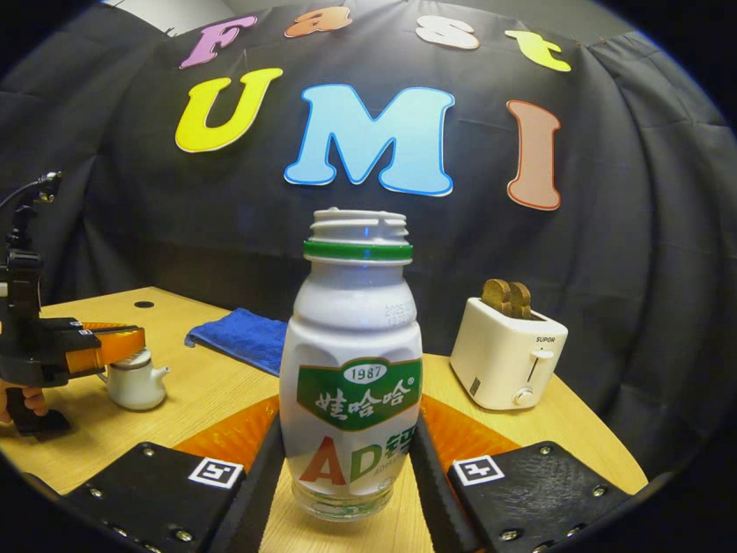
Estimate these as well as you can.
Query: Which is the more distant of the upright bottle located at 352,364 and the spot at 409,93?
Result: The spot at 409,93.
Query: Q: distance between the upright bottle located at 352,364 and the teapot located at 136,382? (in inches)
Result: 11.6 inches.
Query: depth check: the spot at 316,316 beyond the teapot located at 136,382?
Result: No.
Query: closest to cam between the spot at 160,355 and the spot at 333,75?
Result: The spot at 160,355.
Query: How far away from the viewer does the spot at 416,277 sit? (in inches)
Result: 21.9 inches.
